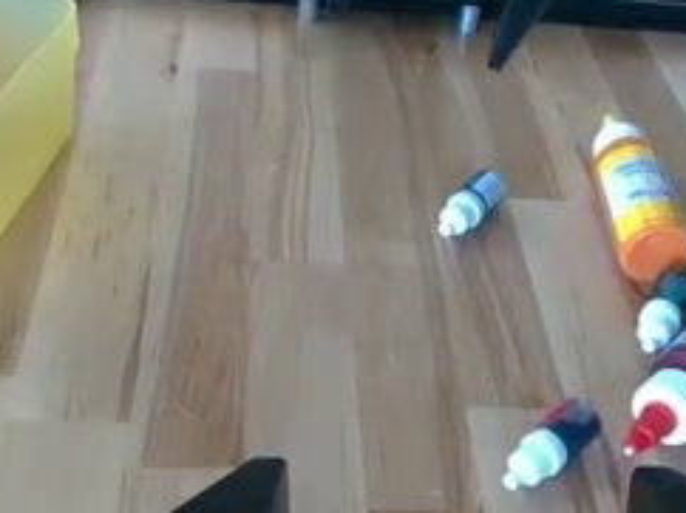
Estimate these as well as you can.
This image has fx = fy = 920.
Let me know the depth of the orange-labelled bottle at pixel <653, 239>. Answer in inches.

around 17 inches

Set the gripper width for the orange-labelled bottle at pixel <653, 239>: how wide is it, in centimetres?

around 3 centimetres

